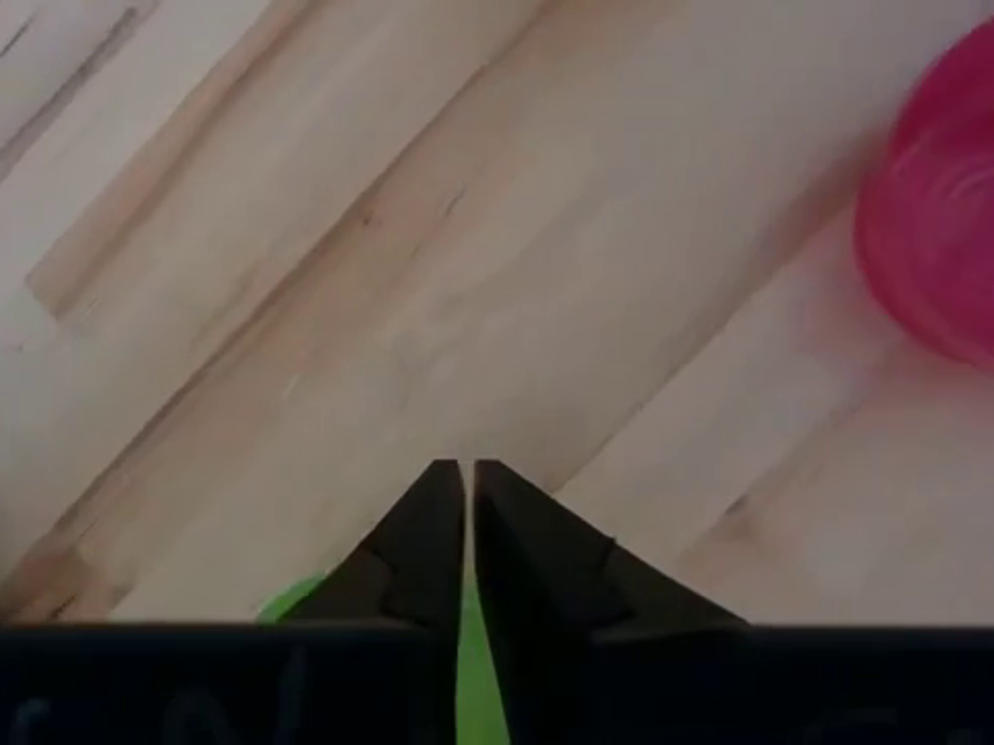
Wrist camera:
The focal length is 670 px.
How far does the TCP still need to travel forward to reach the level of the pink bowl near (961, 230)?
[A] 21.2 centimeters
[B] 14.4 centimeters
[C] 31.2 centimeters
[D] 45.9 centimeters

[B] 14.4 centimeters

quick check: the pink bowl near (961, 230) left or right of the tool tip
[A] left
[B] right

[B] right

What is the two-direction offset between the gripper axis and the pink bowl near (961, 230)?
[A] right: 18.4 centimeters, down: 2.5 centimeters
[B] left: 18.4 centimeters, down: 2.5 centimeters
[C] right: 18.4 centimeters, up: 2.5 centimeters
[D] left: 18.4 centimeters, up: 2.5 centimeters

[C] right: 18.4 centimeters, up: 2.5 centimeters

